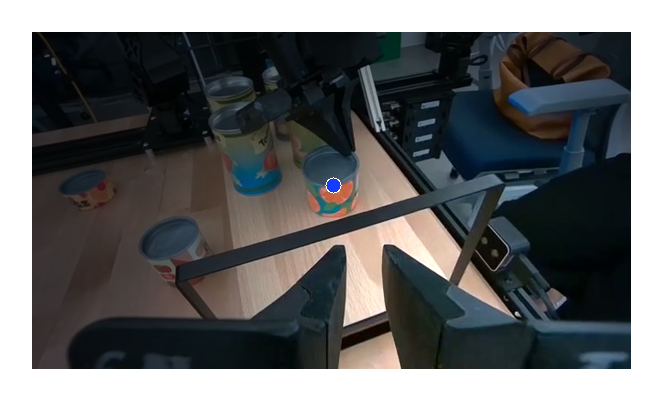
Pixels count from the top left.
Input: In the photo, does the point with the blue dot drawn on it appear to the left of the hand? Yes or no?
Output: yes
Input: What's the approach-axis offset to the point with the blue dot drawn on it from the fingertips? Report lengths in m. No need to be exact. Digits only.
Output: 0.21
